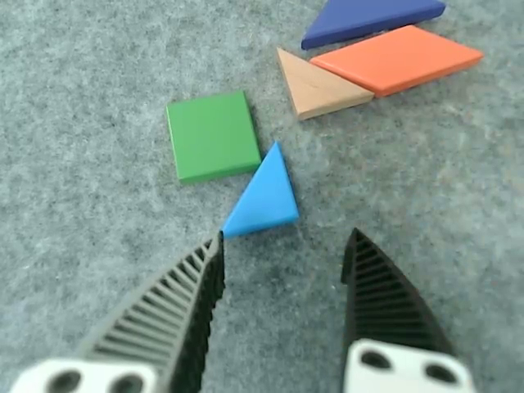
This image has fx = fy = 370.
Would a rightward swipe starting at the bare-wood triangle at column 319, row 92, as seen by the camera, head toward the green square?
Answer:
no
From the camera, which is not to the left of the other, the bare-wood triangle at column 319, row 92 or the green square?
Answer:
the bare-wood triangle
